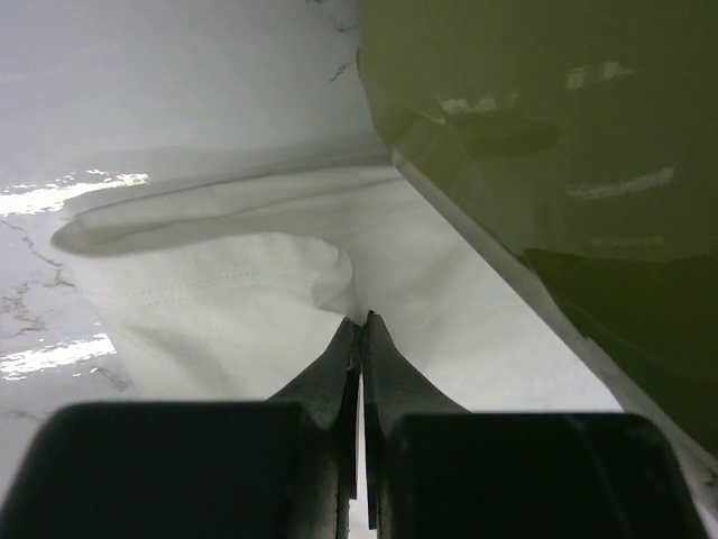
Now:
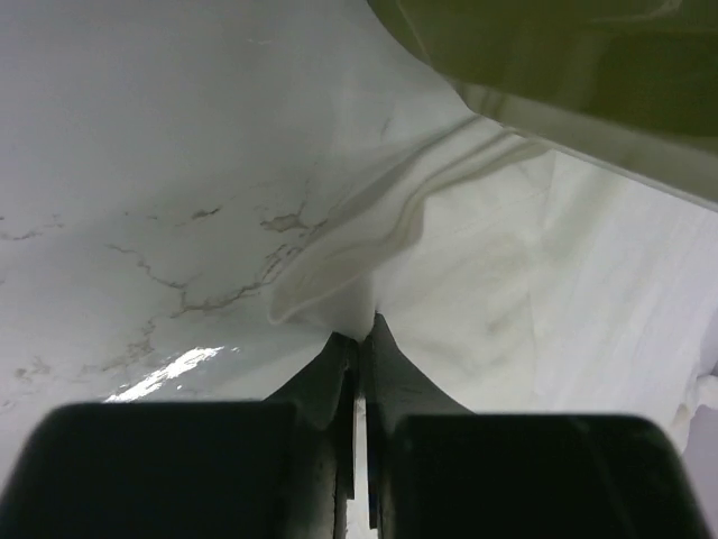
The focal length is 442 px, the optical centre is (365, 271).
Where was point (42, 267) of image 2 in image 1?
out of view
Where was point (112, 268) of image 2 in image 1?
out of view
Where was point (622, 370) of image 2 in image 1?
hidden
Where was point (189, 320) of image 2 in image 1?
[59, 292]
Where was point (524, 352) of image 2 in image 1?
hidden
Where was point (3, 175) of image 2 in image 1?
out of view
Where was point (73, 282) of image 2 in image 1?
out of view
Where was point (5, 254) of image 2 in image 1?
out of view
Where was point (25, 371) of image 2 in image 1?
out of view
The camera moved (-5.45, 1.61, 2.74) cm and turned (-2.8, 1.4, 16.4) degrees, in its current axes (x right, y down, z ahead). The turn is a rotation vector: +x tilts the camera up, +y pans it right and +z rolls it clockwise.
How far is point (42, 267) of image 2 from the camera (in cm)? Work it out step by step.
Same point in image 1: out of view, so can't triangulate
Depth by eye ≈ 9.4 cm
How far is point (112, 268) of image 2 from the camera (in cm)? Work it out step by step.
Same point in image 1: out of view, so can't triangulate
Depth by eye ≈ 10.2 cm
